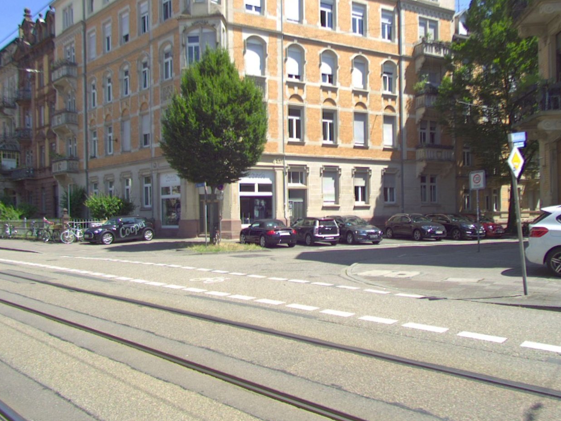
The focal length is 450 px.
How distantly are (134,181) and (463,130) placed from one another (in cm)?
2237

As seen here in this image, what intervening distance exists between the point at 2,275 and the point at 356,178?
23.7m

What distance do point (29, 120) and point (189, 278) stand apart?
135 feet

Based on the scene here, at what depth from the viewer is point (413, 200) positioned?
3341cm

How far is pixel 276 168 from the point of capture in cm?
2838

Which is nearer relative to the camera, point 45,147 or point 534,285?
point 534,285

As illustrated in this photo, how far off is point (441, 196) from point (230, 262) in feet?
80.4

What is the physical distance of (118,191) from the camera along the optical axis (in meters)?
32.7

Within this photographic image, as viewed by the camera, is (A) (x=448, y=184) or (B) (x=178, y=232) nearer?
(B) (x=178, y=232)

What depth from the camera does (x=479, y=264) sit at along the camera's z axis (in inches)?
499

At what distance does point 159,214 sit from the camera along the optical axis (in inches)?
1158

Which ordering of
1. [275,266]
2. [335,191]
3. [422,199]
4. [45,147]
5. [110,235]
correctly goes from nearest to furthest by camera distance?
[275,266]
[110,235]
[335,191]
[422,199]
[45,147]

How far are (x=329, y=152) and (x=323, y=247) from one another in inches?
360

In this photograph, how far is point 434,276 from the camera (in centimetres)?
1084

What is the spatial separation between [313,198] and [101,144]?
17.0 meters

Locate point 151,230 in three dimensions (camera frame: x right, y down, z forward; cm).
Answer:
(-737, 113, 2584)

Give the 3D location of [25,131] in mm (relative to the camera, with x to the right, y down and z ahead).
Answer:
(-24491, -7407, 43177)

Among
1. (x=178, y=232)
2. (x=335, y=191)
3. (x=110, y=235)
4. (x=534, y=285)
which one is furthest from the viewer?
(x=335, y=191)

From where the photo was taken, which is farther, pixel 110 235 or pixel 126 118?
pixel 126 118

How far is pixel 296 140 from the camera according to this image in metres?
29.5

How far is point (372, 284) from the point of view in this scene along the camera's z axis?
33.4ft

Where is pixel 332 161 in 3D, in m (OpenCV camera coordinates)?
(3.50, -3.23, 30.38)

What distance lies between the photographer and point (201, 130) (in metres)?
19.6
